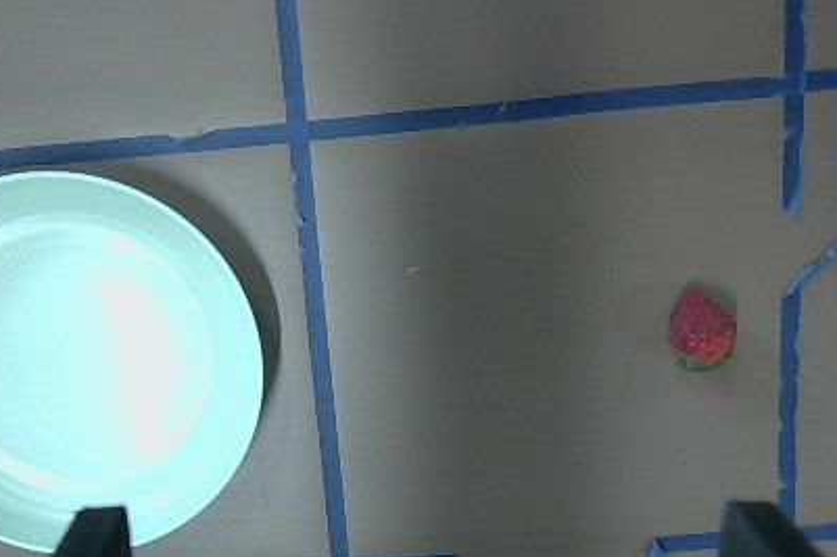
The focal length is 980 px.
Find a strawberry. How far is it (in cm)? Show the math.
Position in the image: (700, 324)
Edge pixels: (670, 317), (733, 349)
Apparent size = √((733 − 670)² + (349 − 317)²) = 71 px
Real size ≈ 3.3 cm
Depth = focal length × real size ÷ apparent size = 980 × 3.3 ÷ 71 = 45.5 cm
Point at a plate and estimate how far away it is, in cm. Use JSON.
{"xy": [65, 349], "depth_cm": 49.6}
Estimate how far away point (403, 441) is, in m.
0.51
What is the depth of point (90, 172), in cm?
48.2
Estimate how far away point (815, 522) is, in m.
0.52
